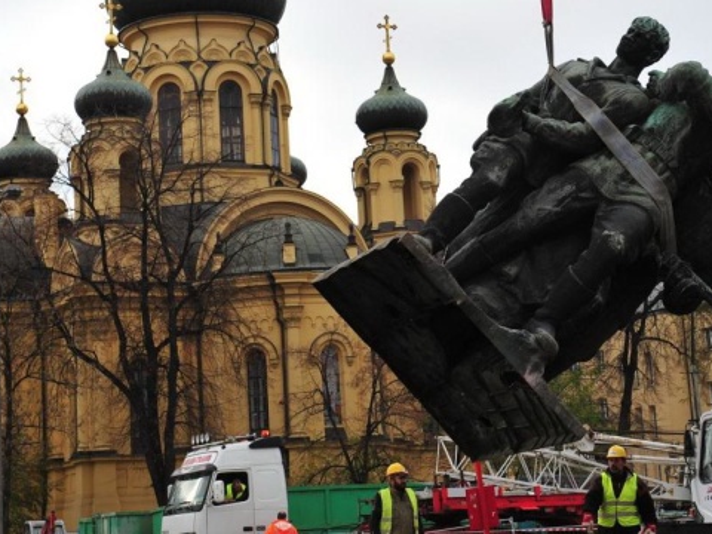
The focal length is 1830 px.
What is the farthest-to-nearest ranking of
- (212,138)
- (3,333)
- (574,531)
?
1. (212,138)
2. (3,333)
3. (574,531)

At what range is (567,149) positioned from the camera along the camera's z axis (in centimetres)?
665

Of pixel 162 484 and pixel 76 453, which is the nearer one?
pixel 162 484

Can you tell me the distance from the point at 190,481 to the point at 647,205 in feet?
79.8

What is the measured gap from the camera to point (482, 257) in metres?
6.87

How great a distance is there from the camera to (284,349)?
64.1 meters

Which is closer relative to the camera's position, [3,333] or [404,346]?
[404,346]

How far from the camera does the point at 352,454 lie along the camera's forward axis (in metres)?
58.6

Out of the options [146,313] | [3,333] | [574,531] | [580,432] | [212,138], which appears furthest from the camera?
[212,138]

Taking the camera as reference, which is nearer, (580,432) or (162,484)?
(580,432)

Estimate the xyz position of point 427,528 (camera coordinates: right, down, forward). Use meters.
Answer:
(1.14, 4.17, 29.14)

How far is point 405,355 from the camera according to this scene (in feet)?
22.1

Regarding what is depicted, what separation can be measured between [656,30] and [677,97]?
390 mm

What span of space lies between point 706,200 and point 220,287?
41274mm

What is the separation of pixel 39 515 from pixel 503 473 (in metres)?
27.6

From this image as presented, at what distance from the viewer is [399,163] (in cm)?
7760

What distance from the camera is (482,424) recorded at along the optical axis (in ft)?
22.5

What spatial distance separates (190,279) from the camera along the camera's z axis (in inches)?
1881

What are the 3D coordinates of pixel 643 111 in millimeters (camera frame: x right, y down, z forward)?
(1061, -573, 6753)

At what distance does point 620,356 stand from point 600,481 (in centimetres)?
3250

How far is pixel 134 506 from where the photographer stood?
2440 inches

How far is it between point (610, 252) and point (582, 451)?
2623 cm

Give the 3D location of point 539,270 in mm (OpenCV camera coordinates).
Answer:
(682, 14, 6804)
